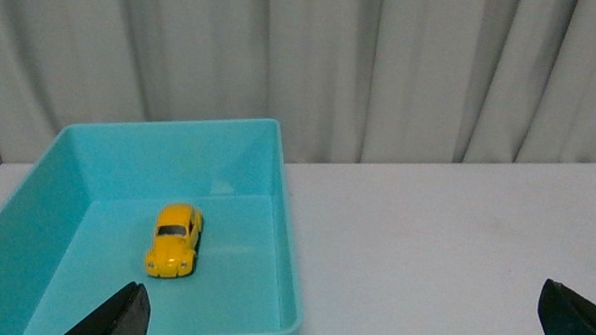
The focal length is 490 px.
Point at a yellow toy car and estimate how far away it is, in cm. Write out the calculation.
Position in the image: (169, 259)
Endpoints: (154, 236), (197, 245)
Size in pixels = √((197 - 154)² + (245 - 236)²) = 44 px
Physical size ≈ 4.2 cm
Depth = focal length · physical size / size in pixels = 490 · 4.2 / 44 = 46.8 cm
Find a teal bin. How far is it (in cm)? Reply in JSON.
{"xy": [69, 238], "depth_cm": 51.8}
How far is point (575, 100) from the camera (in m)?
0.616
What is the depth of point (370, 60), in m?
0.594
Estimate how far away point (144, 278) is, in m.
0.473
